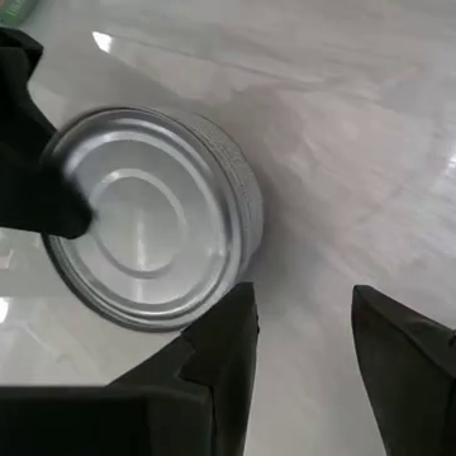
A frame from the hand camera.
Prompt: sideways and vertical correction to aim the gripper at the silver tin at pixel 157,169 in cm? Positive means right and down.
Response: -5.1, -2.4

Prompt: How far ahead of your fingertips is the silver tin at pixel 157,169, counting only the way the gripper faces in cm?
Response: 5.4

